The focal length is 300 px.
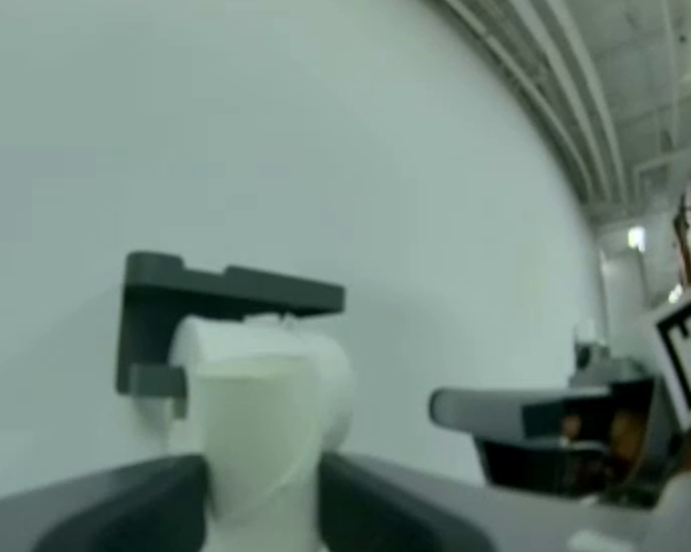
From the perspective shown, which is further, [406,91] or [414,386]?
[406,91]

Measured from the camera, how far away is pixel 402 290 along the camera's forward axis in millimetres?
448

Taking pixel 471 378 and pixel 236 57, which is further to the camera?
pixel 471 378

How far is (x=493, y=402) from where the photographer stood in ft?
0.505

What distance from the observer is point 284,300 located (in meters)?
0.202

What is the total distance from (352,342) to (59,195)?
13.48 inches

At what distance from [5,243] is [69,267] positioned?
60 mm

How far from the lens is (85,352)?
6.83 inches

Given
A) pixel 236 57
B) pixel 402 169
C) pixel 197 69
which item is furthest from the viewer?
pixel 402 169

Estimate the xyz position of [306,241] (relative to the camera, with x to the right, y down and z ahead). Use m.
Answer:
(-0.044, -0.040, 0.349)

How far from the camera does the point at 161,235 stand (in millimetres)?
238

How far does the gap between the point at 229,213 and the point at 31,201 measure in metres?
0.188

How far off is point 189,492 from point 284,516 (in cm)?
3.2

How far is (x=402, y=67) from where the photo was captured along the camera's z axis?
2.195 feet

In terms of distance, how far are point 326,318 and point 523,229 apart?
2.836 feet

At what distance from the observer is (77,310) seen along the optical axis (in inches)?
6.92

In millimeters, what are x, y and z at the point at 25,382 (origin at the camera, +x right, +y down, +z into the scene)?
(-233, 77, 135)

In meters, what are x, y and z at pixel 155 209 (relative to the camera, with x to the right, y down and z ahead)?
(-0.169, -0.065, 0.239)

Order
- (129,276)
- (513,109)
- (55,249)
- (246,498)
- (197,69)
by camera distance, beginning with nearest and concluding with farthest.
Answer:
(246,498), (129,276), (55,249), (197,69), (513,109)

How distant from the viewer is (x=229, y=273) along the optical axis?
0.585 ft

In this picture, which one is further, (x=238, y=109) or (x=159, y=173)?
(x=238, y=109)

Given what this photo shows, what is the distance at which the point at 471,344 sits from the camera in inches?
21.98

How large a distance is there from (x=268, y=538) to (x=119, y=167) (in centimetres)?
30.2
